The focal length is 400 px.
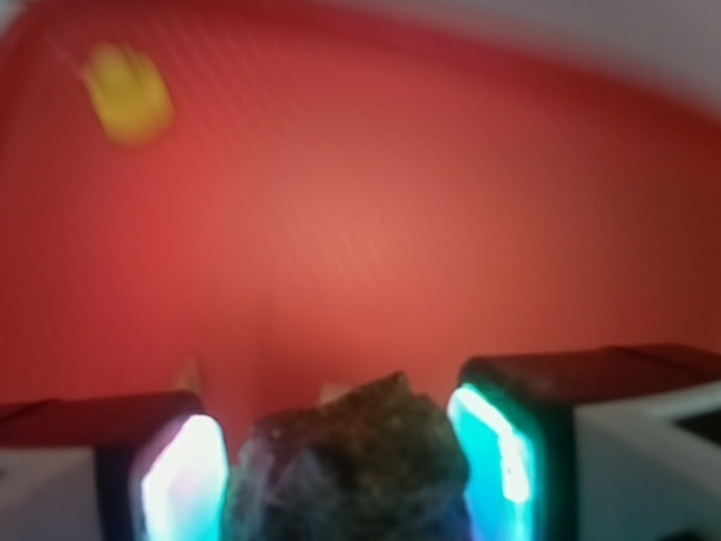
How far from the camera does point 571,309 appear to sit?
0.619ft

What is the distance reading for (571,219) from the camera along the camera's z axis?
0.630ft

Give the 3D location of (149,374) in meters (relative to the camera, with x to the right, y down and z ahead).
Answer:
(-0.089, 0.044, 0.163)

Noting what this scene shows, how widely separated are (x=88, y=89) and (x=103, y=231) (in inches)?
2.59

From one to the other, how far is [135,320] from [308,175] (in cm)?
9.8

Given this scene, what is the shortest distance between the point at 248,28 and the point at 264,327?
0.445 feet

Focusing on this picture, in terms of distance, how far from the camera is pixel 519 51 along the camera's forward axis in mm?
193

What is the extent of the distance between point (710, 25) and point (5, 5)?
0.365 meters

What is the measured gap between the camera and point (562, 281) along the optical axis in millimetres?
189

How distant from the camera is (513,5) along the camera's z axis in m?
0.192

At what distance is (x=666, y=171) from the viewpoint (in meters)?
0.200

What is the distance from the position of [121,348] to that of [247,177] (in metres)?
0.092

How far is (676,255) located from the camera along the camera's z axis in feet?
0.646

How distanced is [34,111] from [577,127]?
0.254 meters

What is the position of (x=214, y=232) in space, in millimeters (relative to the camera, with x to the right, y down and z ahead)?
(-64, -17, 172)

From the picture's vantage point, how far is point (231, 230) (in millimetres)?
173

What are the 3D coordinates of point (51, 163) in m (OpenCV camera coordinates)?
(-0.137, -0.048, 0.165)

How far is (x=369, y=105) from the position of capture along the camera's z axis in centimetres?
18.4
